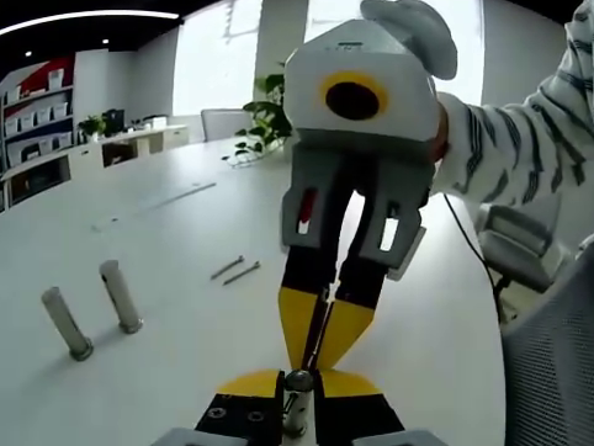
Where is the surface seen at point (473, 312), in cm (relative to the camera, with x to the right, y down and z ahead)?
(20.9, 9.8, 24.3)

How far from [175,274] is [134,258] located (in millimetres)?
76

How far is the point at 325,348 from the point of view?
11.7 centimetres

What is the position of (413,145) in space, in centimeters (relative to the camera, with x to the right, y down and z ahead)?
(5.7, -4.0, 11.8)

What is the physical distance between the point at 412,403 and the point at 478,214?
1362 mm

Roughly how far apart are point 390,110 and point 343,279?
0.08 metres

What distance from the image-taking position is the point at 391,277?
126mm

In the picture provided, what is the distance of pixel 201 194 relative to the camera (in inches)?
20.24

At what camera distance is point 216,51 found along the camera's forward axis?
2955 millimetres

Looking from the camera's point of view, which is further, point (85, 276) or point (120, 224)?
point (120, 224)

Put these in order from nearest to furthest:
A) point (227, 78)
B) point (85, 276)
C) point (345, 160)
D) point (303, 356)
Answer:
1. point (303, 356)
2. point (345, 160)
3. point (85, 276)
4. point (227, 78)

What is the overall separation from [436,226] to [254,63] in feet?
9.71

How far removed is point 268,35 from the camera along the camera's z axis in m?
2.41

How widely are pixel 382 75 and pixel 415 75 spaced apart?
0.049 feet

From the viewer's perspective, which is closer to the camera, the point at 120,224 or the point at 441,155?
the point at 441,155

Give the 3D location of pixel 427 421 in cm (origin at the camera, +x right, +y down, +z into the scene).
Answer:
(9.5, 13.8, 12.9)

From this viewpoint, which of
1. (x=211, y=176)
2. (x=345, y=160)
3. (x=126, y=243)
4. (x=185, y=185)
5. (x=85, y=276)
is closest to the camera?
(x=345, y=160)

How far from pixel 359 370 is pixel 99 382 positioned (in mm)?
208

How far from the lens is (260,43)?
2.50 metres

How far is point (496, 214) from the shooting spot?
1.25m

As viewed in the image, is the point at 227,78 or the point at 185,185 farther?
the point at 227,78

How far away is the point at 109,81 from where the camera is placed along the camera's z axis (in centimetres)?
352.8

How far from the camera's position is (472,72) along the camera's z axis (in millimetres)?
1675
